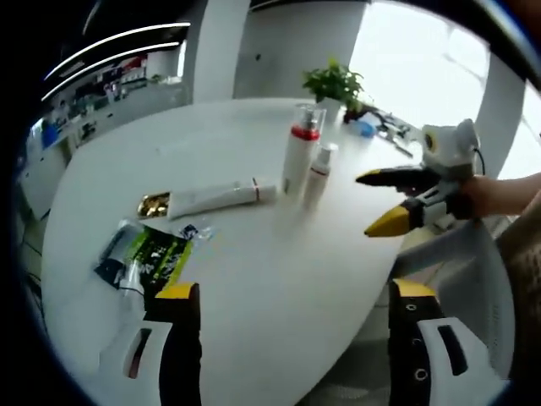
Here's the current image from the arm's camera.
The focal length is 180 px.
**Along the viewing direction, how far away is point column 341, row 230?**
0.292 meters

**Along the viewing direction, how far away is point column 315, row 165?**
0.252 meters

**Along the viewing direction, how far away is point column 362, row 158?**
0.555 meters

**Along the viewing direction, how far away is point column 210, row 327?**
0.149 meters

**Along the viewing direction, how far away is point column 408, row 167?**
0.220 meters

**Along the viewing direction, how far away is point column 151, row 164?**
0.339 meters

